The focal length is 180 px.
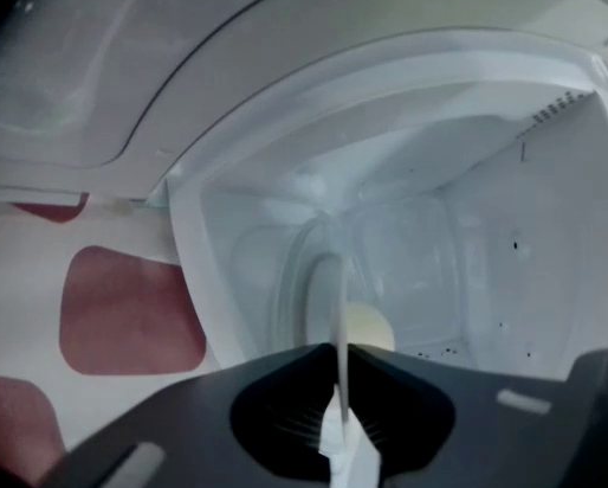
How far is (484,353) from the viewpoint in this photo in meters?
0.162

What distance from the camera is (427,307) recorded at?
26.3 cm

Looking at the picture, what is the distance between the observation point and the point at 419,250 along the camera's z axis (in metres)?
0.269

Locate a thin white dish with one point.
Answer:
(337, 295)

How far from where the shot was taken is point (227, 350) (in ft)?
0.276

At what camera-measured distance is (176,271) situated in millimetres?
99

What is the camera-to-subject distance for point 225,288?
8.4cm

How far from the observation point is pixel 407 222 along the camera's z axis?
273 millimetres

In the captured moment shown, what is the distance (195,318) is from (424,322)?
345 mm

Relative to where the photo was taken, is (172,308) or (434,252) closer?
(172,308)

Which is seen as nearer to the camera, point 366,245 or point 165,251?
point 165,251

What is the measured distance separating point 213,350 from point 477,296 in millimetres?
344

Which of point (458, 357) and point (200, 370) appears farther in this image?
point (458, 357)

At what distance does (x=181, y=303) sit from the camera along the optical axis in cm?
9.5

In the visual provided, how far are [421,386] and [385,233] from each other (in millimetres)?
279

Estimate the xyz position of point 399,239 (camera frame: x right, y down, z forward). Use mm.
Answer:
(165, -9, 283)

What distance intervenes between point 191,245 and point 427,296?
0.342 meters

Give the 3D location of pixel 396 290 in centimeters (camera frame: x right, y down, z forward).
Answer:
(16.7, 8.5, 28.9)
